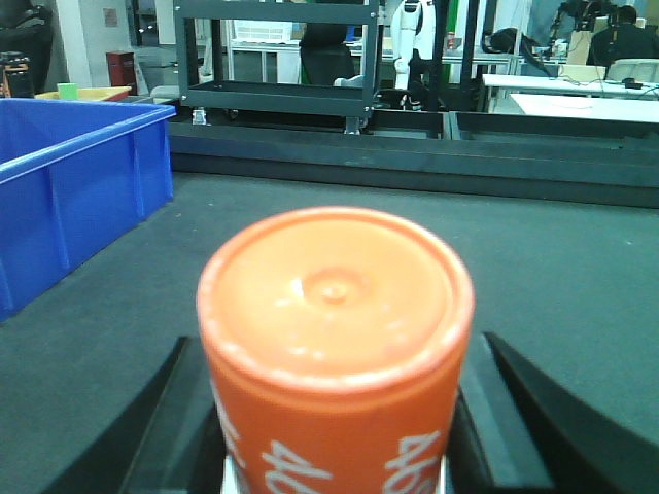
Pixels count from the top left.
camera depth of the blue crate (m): 0.668
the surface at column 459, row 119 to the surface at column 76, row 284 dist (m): 1.385
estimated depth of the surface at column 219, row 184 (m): 1.039
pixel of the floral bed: not in the image
